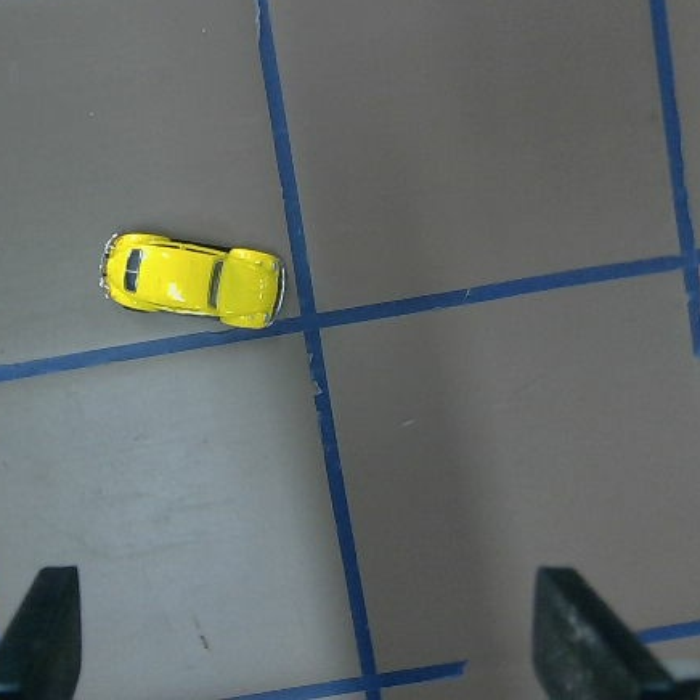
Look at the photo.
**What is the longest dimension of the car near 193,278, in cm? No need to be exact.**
11 cm.

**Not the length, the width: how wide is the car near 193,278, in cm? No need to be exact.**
4 cm.

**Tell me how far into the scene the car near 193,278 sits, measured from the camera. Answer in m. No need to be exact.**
0.44 m.

